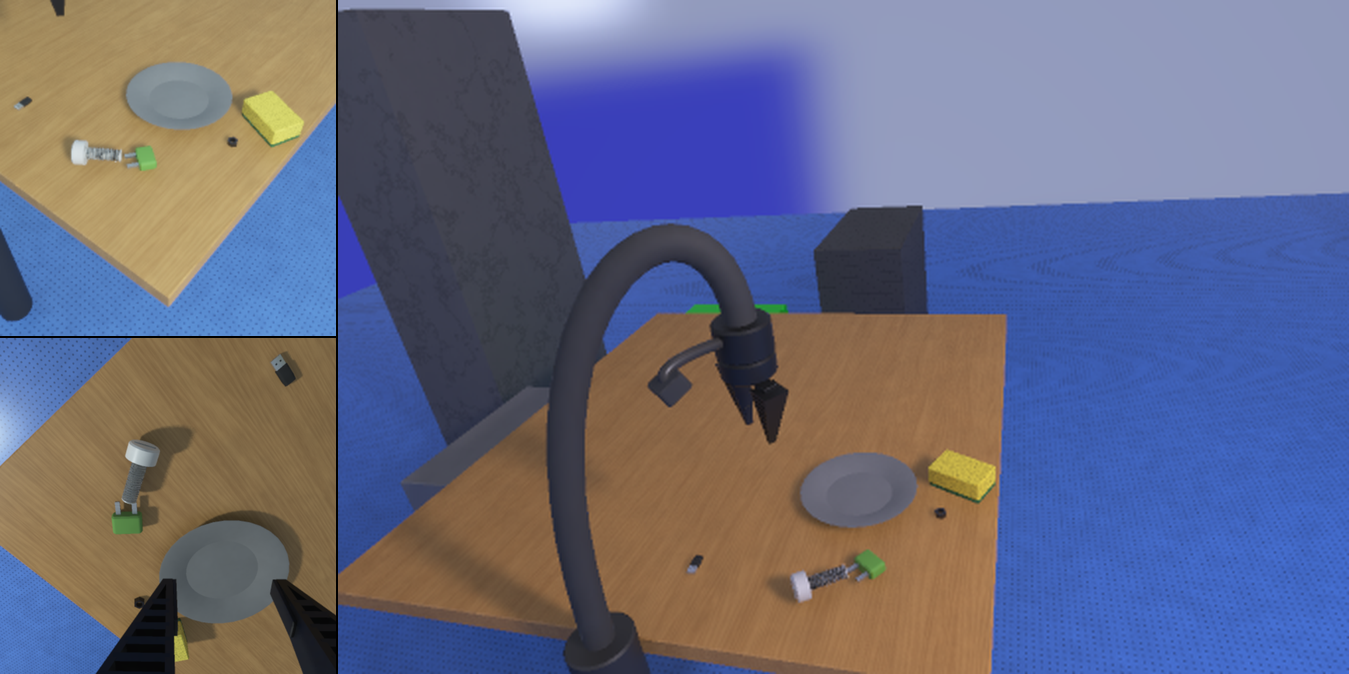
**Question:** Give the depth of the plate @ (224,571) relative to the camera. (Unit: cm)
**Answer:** 45.0

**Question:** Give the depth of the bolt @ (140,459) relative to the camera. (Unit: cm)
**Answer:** 33.1

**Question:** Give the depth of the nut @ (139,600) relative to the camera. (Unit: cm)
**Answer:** 46.3

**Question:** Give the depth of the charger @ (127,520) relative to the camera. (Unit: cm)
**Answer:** 38.7

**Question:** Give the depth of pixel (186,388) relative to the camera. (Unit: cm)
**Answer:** 33.5

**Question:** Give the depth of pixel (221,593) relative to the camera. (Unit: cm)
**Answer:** 47.0

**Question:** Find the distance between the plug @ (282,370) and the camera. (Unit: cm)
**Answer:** 32.5

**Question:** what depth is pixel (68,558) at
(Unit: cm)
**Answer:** 43.2

